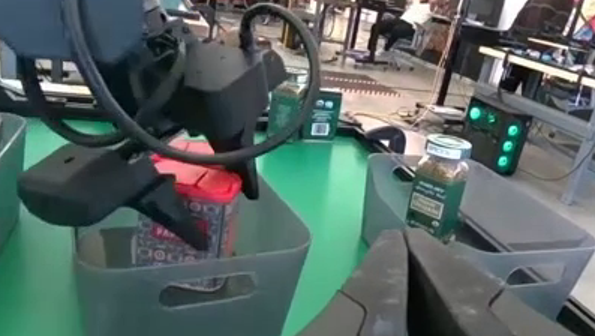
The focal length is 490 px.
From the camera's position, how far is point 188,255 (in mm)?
345

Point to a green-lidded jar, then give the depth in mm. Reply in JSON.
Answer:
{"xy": [439, 186], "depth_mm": 470}

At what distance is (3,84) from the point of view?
2.342ft

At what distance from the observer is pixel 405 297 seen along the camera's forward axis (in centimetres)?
7.3

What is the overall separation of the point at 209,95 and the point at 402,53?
4.452 m

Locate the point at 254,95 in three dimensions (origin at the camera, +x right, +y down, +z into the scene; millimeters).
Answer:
(-25, -44, 298)

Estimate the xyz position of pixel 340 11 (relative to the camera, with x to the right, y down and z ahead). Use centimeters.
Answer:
(42.0, -146.4, 453.1)

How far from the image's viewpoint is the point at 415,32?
14.398 feet

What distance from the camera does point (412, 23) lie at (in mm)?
4348

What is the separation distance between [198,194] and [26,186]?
9.8 centimetres

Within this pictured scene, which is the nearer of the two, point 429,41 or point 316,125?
point 316,125

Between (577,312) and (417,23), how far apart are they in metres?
4.260

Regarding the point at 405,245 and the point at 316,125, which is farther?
the point at 316,125

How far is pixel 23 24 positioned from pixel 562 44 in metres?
3.507

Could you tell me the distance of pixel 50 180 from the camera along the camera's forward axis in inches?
10.80

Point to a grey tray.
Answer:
[197, 279]

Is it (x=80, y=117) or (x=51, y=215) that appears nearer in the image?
(x=51, y=215)

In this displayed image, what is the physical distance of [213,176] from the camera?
0.353 meters

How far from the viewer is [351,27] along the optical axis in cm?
451.7
